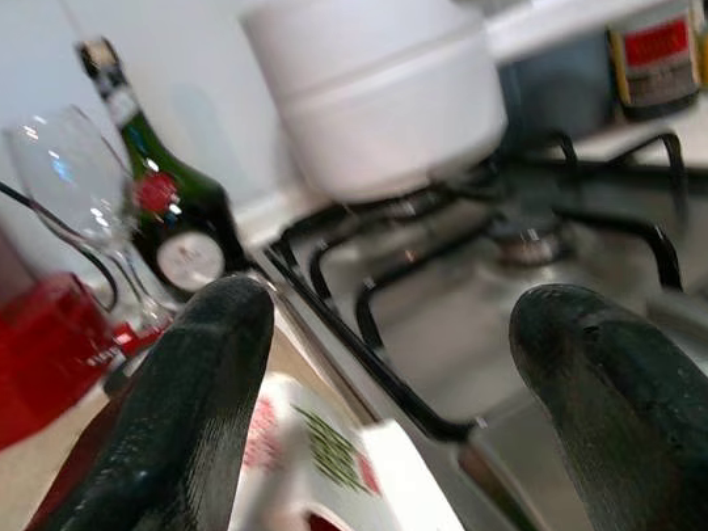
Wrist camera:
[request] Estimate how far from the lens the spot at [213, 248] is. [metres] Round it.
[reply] 0.47 metres.
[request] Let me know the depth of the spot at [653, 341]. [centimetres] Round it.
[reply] 7 centimetres.
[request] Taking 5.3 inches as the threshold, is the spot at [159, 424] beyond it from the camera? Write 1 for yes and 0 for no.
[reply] 0
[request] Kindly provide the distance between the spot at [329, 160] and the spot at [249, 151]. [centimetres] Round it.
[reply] 19 centimetres.
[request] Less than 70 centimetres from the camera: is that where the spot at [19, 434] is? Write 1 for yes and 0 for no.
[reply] 1
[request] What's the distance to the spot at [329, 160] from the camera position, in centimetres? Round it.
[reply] 40 centimetres.
